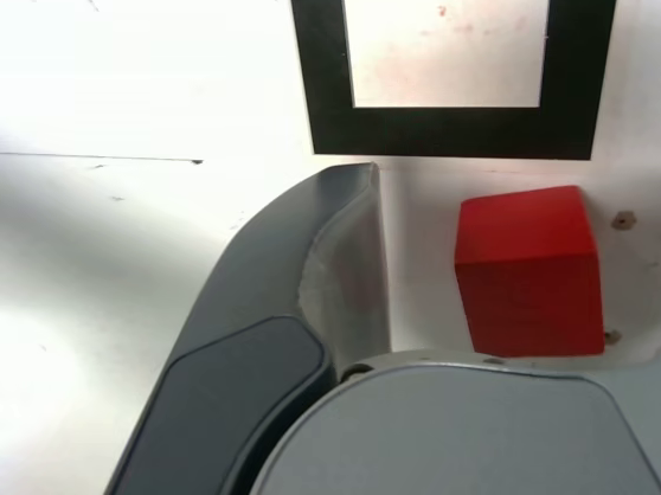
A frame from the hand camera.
(1) If your eyes travel up the frame, which of the red cube seen at x=526, y=261 or the black strip is the final one they meet?
Solution: the black strip
(2) Is the strip of image to the left of the black strip wider than the strip to its right?
Solution: yes
(3) If the screen darkens row by row starting at the top, which of the black strip or the red cube seen at x=526, y=261 goes dark first?
Solution: the black strip
